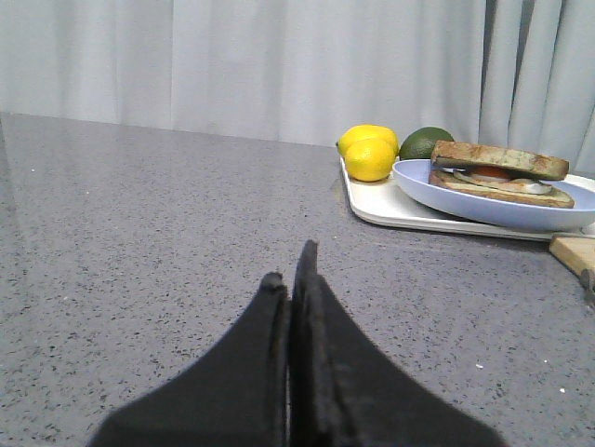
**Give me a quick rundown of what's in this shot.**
A speckled grey surface fills most of the view, with a dark pointed gripper tip poking up from the bottom. Toward the back right there's a white tray or board holding yellow fruit that looks like lemons, a dark green rounded item like an avocado, and a pale blue plate with a sandwich. A light curtain hangs behind it all.

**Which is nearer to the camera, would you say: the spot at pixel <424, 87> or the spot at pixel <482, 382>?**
the spot at pixel <482, 382>

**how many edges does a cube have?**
A cube has 12 edges.

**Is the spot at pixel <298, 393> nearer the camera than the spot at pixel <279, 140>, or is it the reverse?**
the spot at pixel <298, 393>

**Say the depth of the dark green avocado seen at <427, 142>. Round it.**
63 cm

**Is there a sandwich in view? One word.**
Yes

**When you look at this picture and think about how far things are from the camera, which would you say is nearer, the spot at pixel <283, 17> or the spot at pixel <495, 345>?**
the spot at pixel <495, 345>

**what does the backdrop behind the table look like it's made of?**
It looks like pale fabric hanging in folds, like a curtain.

